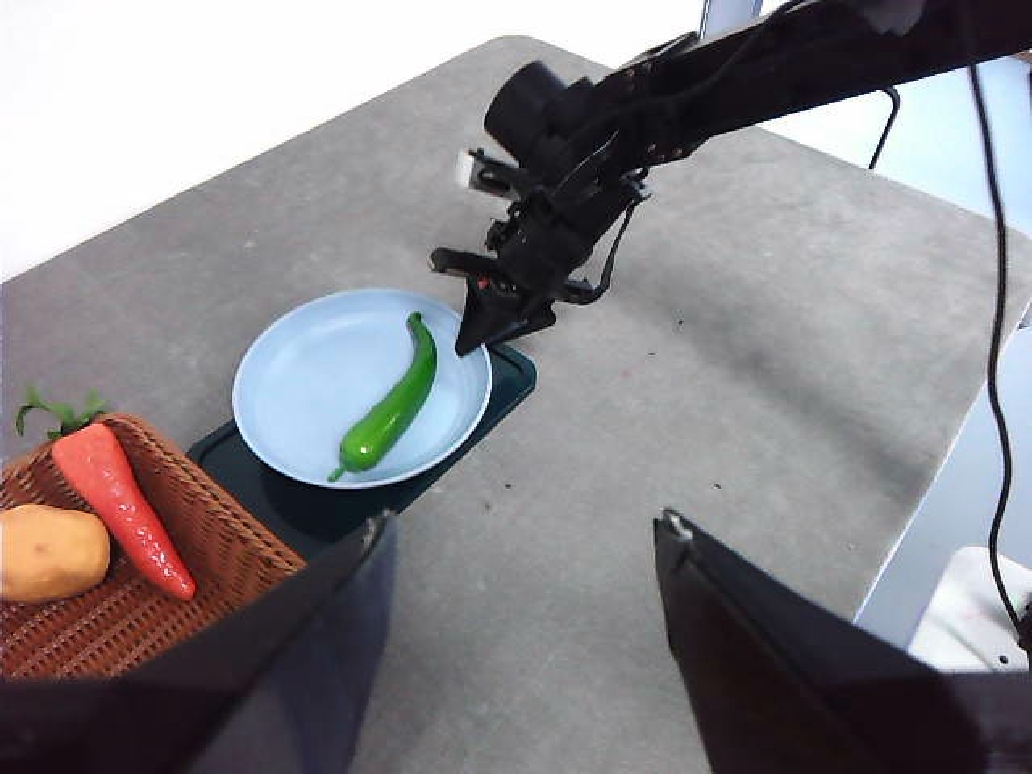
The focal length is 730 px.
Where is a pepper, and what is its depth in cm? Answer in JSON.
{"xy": [378, 431], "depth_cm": 56.6}
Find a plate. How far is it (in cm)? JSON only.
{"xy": [324, 363], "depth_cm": 63.9}
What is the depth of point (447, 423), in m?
0.600
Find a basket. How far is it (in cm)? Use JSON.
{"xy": [102, 632], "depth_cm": 47.3}
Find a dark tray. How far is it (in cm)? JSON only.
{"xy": [310, 516], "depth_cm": 54.4}
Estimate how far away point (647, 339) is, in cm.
68.2
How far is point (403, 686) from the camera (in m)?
0.469
